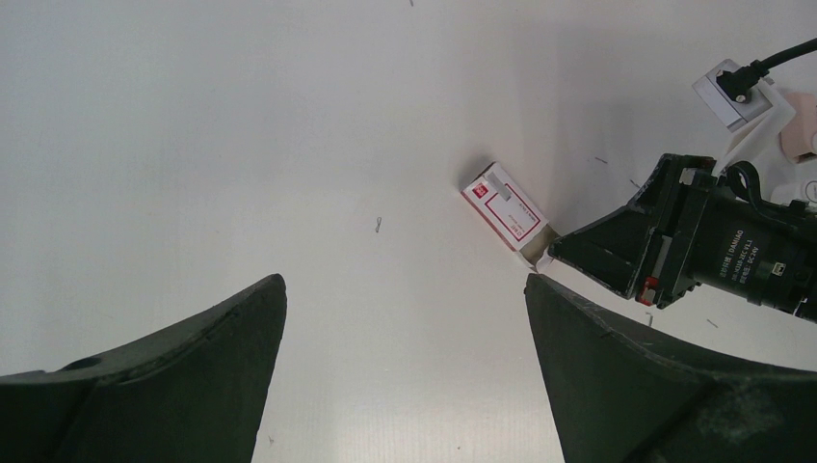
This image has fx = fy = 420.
Looking down the gripper's axis, the fingertips are behind the small white box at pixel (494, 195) by 167 mm.
With respect to the gripper tips, the lateral displacement of the small white box is 73 mm right.
